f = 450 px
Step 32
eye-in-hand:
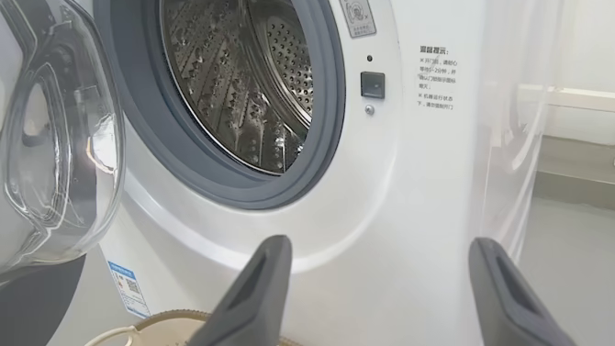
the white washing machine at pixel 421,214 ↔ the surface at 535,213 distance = 30.8 inches
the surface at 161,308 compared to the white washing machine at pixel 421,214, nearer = The white washing machine at pixel 421,214
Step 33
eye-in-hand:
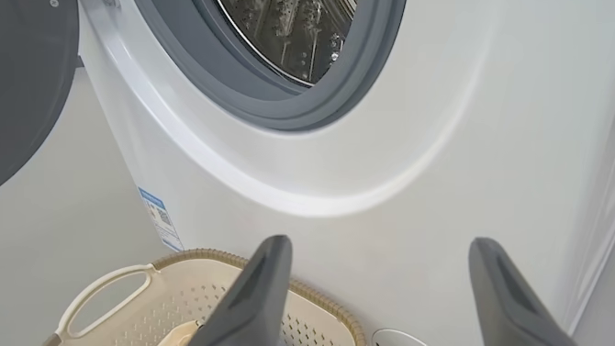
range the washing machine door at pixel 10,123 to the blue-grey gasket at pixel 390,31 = 16.5 inches
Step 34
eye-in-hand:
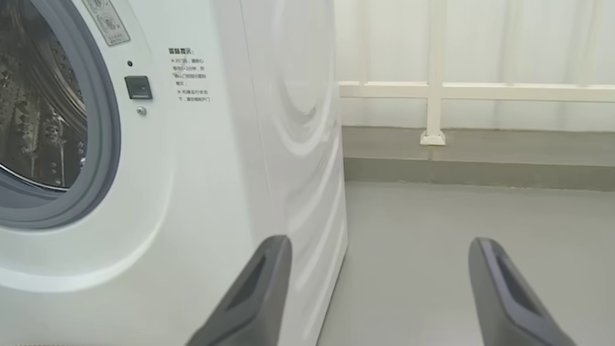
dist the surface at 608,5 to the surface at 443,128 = 21.7 inches
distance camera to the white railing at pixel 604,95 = 45.6 inches
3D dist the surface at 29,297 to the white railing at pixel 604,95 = 52.8 inches
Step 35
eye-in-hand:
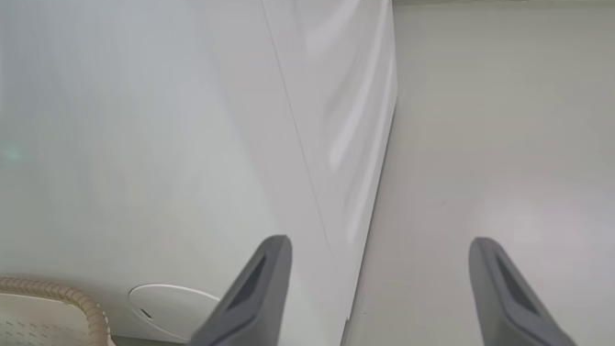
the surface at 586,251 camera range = 17.4 inches
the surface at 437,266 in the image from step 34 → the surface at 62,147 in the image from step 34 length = 27.8 inches
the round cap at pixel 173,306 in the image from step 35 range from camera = 14.6 inches
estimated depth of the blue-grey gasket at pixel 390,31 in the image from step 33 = 11.9 inches
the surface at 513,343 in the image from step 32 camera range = 3.0 inches
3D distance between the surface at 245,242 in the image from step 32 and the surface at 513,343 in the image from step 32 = 20.6 inches
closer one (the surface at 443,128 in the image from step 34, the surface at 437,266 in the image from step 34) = The surface at 437,266 in the image from step 34
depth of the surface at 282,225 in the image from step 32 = 21.0 inches
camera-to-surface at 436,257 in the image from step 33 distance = 13.2 inches
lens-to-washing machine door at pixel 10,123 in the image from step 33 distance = 20.1 inches
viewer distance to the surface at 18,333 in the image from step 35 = 16.7 inches
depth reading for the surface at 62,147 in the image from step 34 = 30.8 inches
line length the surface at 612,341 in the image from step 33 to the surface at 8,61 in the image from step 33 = 29.4 inches
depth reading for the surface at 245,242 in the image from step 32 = 23.0 inches
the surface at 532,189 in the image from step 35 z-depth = 20.5 inches
